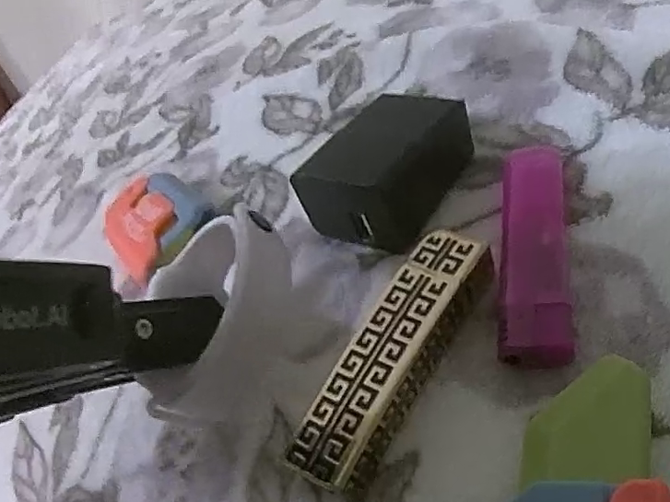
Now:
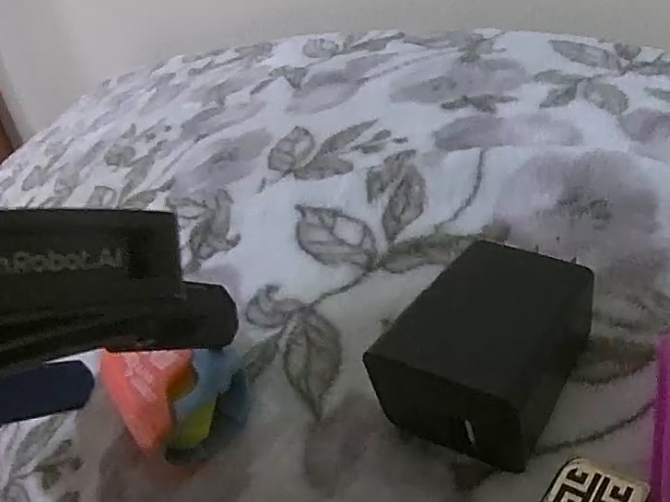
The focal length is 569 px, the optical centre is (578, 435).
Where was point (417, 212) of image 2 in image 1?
[357, 86]
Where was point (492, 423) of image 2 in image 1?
[378, 213]
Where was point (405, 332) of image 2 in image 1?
[316, 158]
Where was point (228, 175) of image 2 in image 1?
[209, 83]
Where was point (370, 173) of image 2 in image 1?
[321, 63]
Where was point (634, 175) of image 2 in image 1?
[533, 37]
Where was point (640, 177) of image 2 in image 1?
[538, 38]
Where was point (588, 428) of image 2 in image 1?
[463, 219]
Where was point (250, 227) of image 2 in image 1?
[226, 118]
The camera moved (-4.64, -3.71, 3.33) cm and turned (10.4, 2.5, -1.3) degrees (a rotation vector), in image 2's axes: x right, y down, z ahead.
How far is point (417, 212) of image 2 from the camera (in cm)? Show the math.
In image 1: (357, 86)
Lens distortion: too large to triangulate
Estimated depth ~ 19.3 cm
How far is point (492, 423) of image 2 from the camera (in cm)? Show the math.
In image 1: (378, 213)
Lens distortion: too large to triangulate
Estimated depth ~ 12.4 cm
